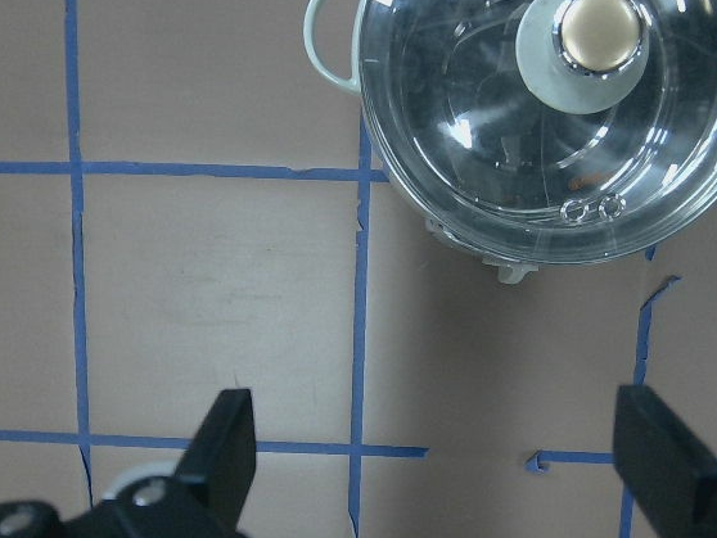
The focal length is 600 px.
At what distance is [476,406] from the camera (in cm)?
51.9

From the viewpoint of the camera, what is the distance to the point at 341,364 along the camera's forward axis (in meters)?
0.52

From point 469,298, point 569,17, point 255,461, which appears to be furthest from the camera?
point 469,298

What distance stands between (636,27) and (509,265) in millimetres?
169

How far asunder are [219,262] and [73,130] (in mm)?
161

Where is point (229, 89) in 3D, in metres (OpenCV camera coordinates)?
(-0.105, -0.147, 0.495)

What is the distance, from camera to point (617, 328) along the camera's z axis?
0.50m

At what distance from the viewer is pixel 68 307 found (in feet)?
1.74

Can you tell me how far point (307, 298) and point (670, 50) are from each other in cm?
32.5

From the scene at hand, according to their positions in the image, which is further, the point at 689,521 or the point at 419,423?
the point at 419,423

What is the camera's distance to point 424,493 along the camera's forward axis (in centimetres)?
53.4

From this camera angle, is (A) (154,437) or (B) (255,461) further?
(A) (154,437)

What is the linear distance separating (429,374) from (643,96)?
0.28 m

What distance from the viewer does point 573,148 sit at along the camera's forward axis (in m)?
0.37

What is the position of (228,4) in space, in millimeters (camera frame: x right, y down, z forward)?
(-105, -213, 485)

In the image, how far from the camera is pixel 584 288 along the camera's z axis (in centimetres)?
49.7

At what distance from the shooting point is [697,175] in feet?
1.12

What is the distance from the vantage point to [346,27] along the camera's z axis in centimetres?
48.3

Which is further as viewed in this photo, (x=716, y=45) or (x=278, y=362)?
(x=278, y=362)

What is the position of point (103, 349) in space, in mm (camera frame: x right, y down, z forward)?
(-221, 70, 535)

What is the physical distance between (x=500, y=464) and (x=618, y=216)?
0.27 metres

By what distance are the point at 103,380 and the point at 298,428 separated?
176 millimetres

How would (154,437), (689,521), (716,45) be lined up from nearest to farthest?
1. (689,521)
2. (716,45)
3. (154,437)
